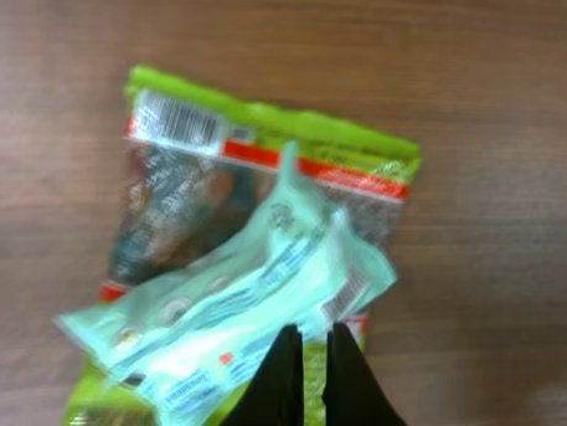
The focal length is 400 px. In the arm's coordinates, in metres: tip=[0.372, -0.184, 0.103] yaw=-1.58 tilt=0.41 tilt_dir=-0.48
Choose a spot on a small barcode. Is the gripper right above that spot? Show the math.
Small barcode: pixel (174, 123)
Where the gripper would land: (286, 283)
Offset right in the image ≈ -0.047 m
Offset up in the image ≈ 0.063 m
Image right, in the arm's axes = (cos(yaw), sin(yaw)) = (cos(-1.58), sin(-1.58)) = (-0.009, -1.000)
Image up, in the arm's axes = (-sin(yaw), cos(yaw)) = (1.000, -0.009)
Move = offset right × image right + offset up × image up = -0.047 × (-0.009, -1.000) + 0.063 × (1.000, -0.009) = (0.063, 0.046) m
Target = tip + move = (0.372, -0.184) + (0.063, 0.046) = (0.435, -0.138) m
Distance to move = √(0.063² + 0.046²) = 0.078 m
Lined up (within 0.02 m)? 0.078 ≥ 0.02, so no
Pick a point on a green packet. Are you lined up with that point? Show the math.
Green packet: pixel (207, 138)
Where the gripper would land: (286, 283)
Offset right in the image ≈ -0.031 m
Offset up in the image ≈ 0.056 m
Image right, in the arm's axes = (cos(yaw), sin(yaw)) = (cos(-1.58), sin(-1.58)) = (-0.009, -1.000)
Image up, in the arm's axes = (-sin(yaw), cos(yaw)) = (1.000, -0.009)
Move = offset right × image right + offset up × image up = -0.031 × (-0.009, -1.000) + 0.056 × (1.000, -0.009) = (0.056, 0.030) m
Target = tip + move = (0.372, -0.184) + (0.056, 0.030) = (0.428, -0.154) m
Distance to move = √(0.056² + 0.030²) = 0.064 m
Lined up (within 0.02 m)? 0.064 ≥ 0.02, so no
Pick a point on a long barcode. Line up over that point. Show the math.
Long barcode: pixel (356, 285)
Where the gripper would land: (286, 283)
Offset right in the image ≈ 0.029 m
Offset up in the image ≈ -0.004 m
Image right, in the arm's axes = (cos(yaw), sin(yaw)) = (cos(-1.58), sin(-1.58)) = (-0.009, -1.000)
Image up, in the arm's axes = (-sin(yaw), cos(yaw)) = (1.000, -0.009)
Move = offset right × image right + offset up × image up = 0.029 × (-0.009, -1.000) + (-0.004) × (1.000, -0.009) = (-0.004, -0.029) m
Target = tip + move = (0.372, -0.184) + (-0.004, -0.029) = (0.368, -0.213) m
Distance to move = √((-0.004)² + (-0.029)²) = 0.029 m
Already lined up (within 0.02 m)? 0.029 ≥ 0.02, so no
